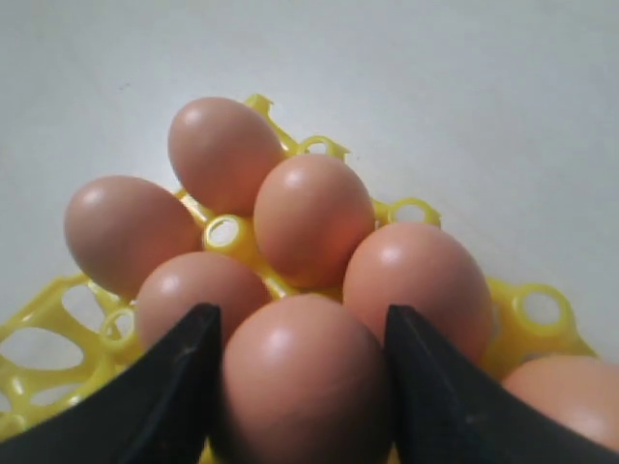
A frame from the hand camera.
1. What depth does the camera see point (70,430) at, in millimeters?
66 mm, roughly.
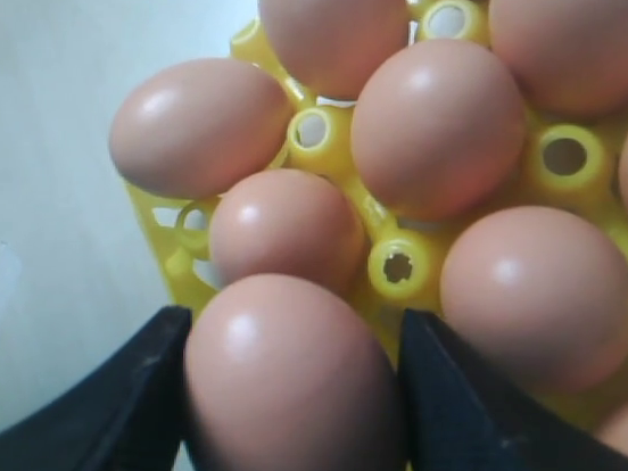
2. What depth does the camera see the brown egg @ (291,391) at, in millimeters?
93 mm, roughly.
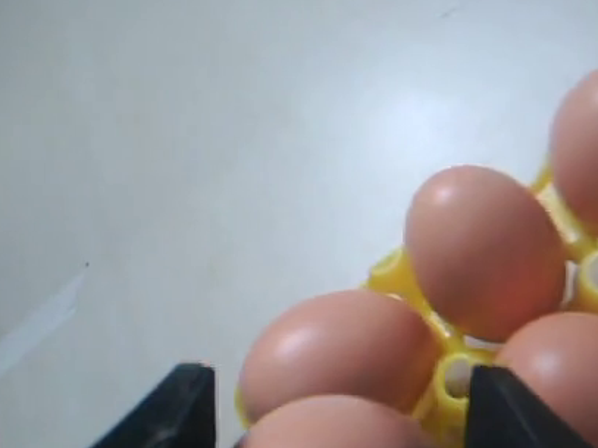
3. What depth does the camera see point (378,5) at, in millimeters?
343 mm, roughly.
